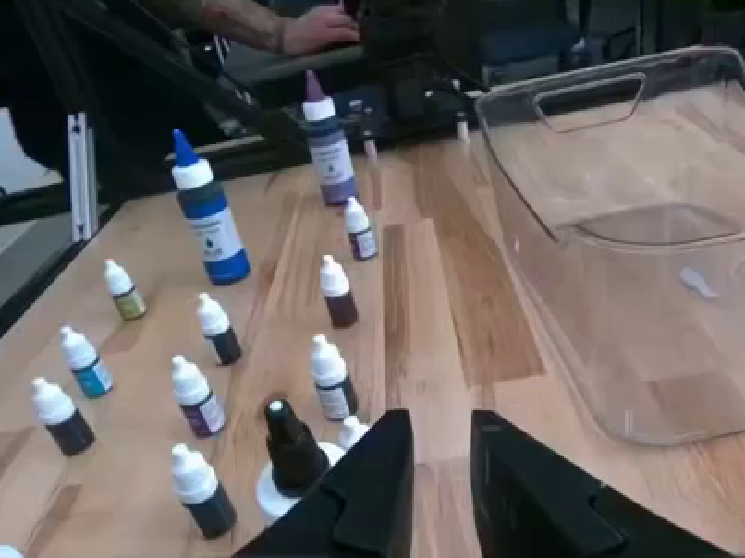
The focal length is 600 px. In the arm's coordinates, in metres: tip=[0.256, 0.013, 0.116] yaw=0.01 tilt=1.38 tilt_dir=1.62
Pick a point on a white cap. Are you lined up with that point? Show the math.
White cap: pixel (335, 285)
Where the gripper would land if lowered vertically: below the image
Error right in the image ≈ -0.064 m
Error up in the image ≈ 0.254 m
Image right, in the arm's axes = (cos(yaw), sin(yaw)) = (cos(0.01), sin(0.01)) = (1.000, 0.010)
Image up, in the arm's axes = (-sin(yaw), cos(yaw)) = (-0.010, 1.000)
Move = error right * image right + error up * image up = -0.064 * (1.000, 0.010) + 0.254 * (-0.010, 1.000) = (-0.067, 0.253) m
Goal = tip + move = (0.256, 0.013) + (-0.067, 0.253) = (0.189, 0.266) m
Distance to move = sqrt((-0.067)^2 + 0.253^2) = 0.262 m
Lined up (within 0.02 m)? 0.262 >= 0.02, so no
